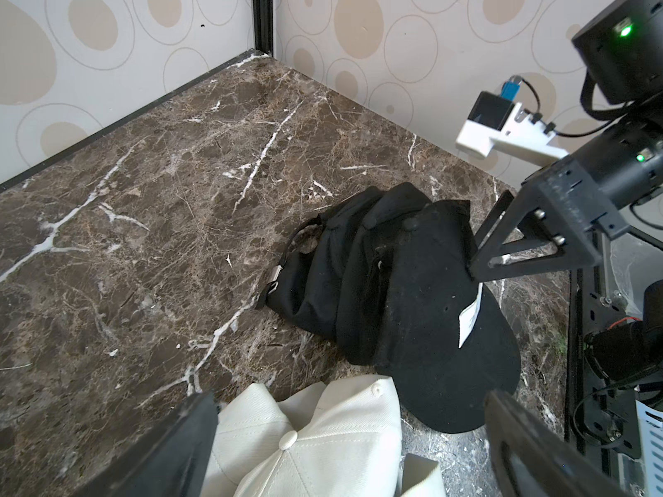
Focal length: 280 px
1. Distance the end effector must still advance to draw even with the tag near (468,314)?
About 136 mm.
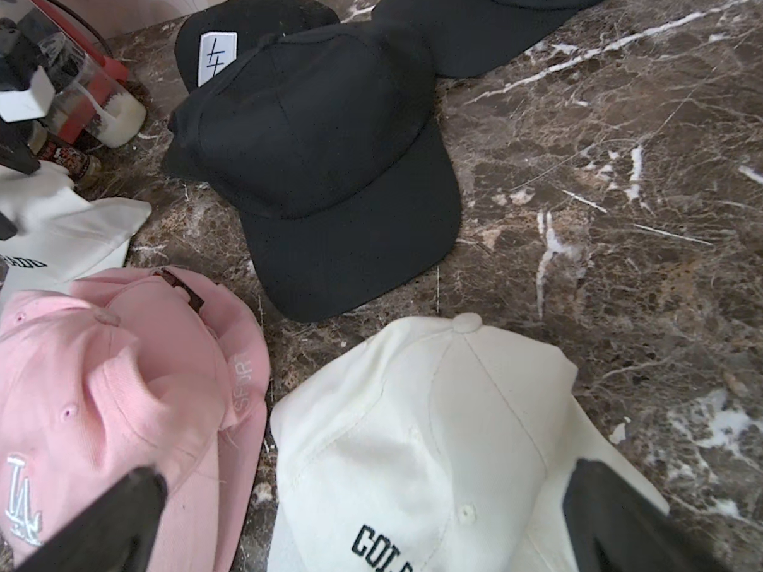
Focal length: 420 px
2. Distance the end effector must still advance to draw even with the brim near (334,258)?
About 209 mm.
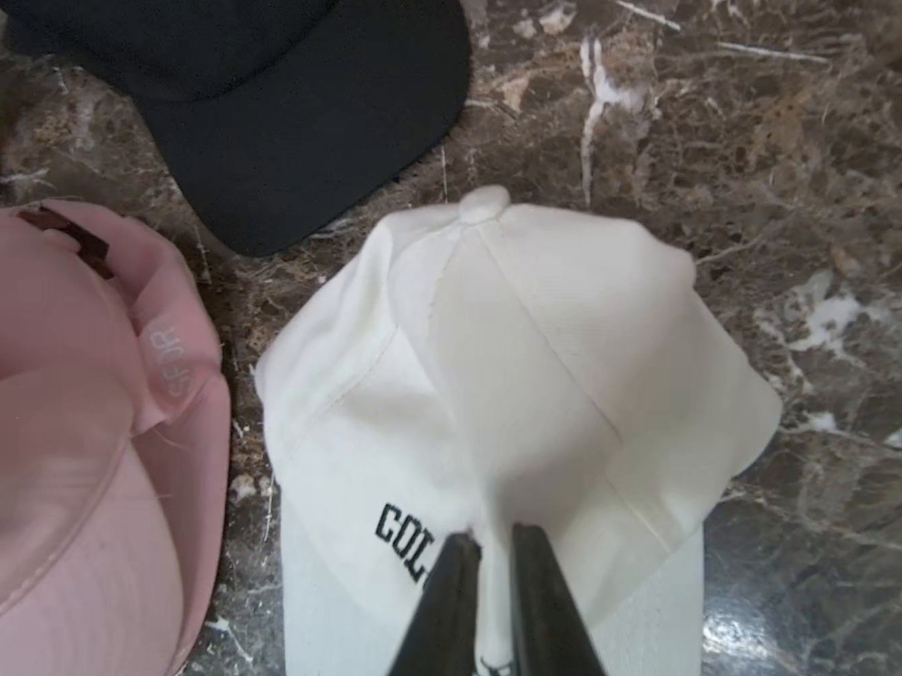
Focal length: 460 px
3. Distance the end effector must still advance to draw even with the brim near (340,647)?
About 51 mm.
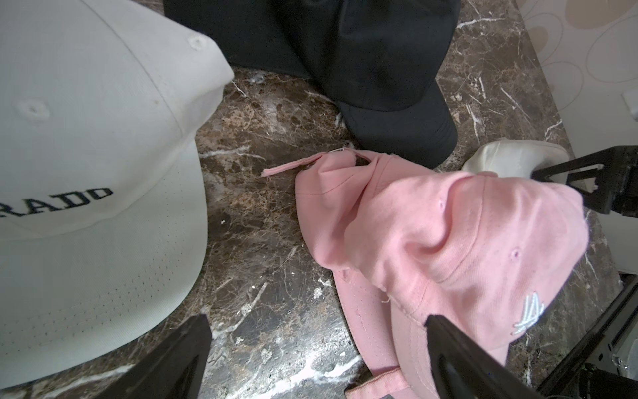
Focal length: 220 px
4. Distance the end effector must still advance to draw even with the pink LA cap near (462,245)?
About 40 mm.
